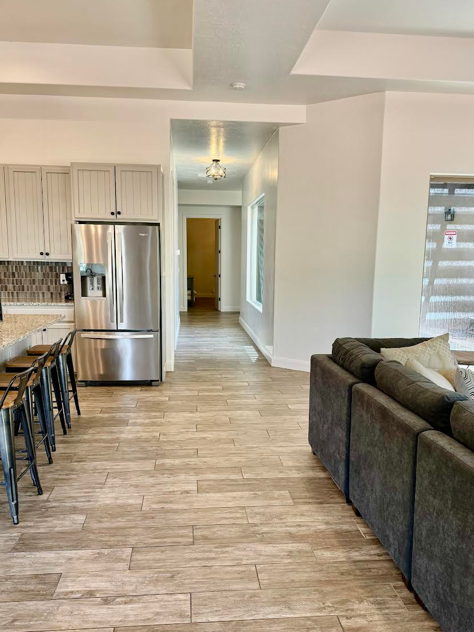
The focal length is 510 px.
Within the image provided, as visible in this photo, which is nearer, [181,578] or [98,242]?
[181,578]

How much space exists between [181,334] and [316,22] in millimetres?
6246

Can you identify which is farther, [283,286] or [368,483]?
[283,286]

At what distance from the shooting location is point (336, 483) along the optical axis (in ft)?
10.1

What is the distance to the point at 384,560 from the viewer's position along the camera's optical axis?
2.41 m

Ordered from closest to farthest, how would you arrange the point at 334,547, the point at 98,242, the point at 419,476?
the point at 419,476
the point at 334,547
the point at 98,242

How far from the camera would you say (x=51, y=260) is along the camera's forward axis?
19.0ft

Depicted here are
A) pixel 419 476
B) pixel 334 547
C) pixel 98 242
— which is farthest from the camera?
pixel 98 242

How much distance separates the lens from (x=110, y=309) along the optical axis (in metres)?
5.51

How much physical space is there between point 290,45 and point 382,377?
300 cm

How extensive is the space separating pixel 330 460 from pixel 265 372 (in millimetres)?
3191

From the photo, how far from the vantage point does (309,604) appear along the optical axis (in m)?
2.08

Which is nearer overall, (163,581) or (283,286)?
(163,581)

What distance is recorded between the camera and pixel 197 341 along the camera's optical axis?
8701mm

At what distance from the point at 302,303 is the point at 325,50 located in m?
2.71

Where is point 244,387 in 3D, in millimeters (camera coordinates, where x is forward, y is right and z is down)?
(5688, 85, 805)

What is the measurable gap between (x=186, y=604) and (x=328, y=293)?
4.41m

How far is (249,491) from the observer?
123 inches

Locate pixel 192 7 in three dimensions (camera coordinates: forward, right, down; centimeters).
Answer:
(382, -32, -225)

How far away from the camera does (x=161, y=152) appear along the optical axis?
5940 mm

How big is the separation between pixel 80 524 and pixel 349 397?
1641 mm

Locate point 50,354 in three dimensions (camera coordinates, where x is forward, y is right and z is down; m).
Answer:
(3.70, -1.36, 0.28)

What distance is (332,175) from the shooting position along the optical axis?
5.94 m
